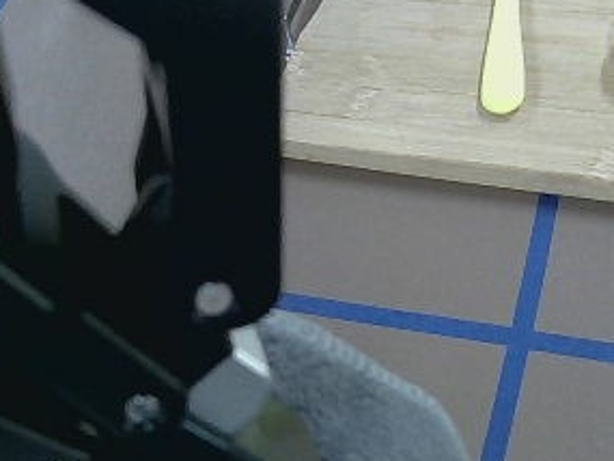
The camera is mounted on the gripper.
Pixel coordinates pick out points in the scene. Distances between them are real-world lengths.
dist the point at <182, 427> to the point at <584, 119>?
approx. 16.1 inches
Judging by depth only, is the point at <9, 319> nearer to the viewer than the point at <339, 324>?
yes
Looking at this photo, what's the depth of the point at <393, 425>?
approx. 7.0 inches
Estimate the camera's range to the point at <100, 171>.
approx. 22.9 inches
